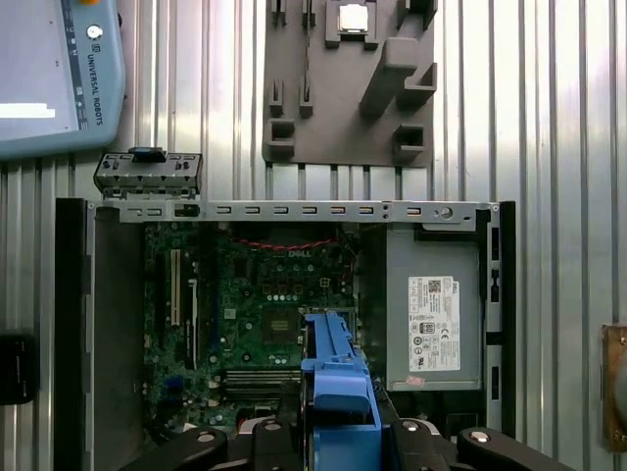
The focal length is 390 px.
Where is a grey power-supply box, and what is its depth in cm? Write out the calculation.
Position in the image: (433, 295)
Edge pixels: (421, 240), (423, 389)
Size in the image = sqrt((423 - 421)^2 + (389 - 240)^2) = 149 px
Actual size: about 12.2 cm
Depth = focal length * actual size / size in the image = 390 * 12.2 / 149 = 31.9 cm
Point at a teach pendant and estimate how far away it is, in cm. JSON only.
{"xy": [54, 74], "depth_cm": 43.0}
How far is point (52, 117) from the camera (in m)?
0.431
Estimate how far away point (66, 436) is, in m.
0.291
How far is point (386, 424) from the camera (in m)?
0.119
